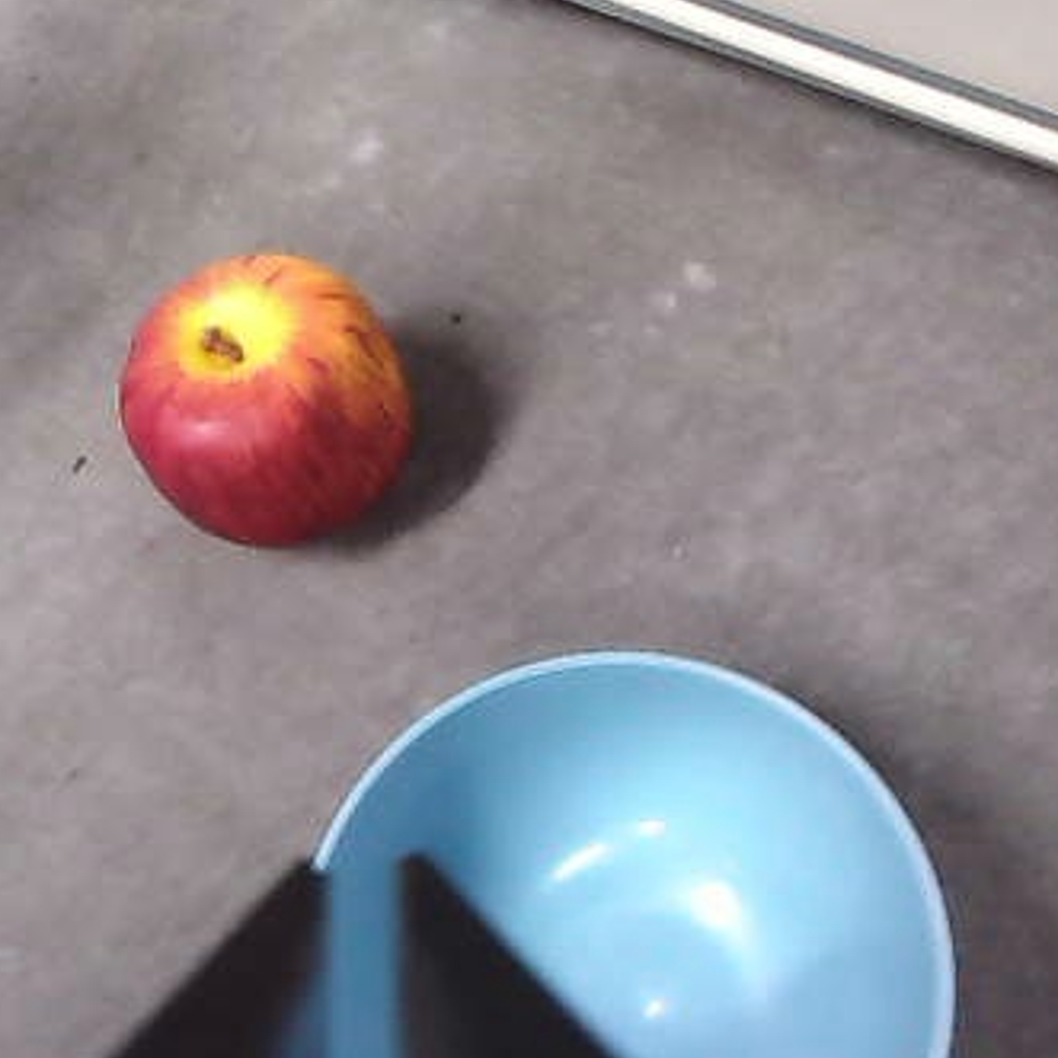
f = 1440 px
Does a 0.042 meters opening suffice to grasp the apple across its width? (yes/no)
No.

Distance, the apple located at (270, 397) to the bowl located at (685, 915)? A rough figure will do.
0.15 meters.

